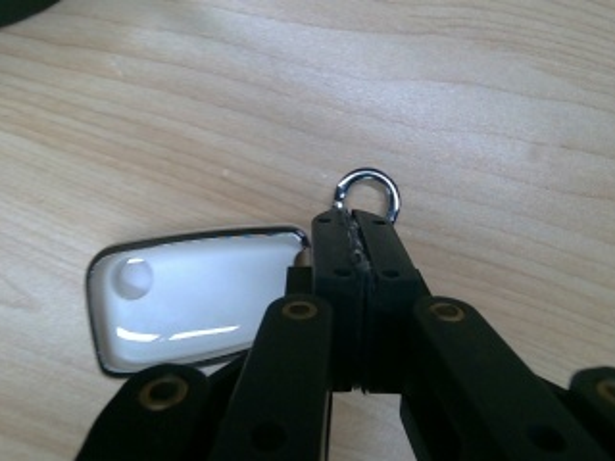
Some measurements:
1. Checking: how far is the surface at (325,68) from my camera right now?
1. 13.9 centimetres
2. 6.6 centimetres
1. 13.9 centimetres
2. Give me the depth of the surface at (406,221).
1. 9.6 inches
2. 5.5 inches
2. 5.5 inches
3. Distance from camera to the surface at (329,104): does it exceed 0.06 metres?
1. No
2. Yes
2. Yes
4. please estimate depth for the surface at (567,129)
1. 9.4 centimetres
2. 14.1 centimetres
2. 14.1 centimetres
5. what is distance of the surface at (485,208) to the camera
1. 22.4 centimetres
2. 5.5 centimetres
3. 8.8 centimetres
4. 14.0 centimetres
4. 14.0 centimetres
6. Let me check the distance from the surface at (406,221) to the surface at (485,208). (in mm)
27 millimetres.
